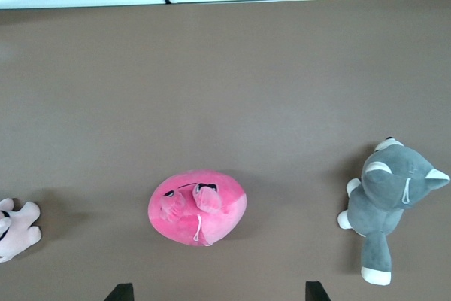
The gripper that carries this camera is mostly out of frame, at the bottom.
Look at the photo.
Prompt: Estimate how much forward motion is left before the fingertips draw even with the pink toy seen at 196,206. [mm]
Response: Looks like 320 mm.

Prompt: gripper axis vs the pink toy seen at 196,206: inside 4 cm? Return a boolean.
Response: False

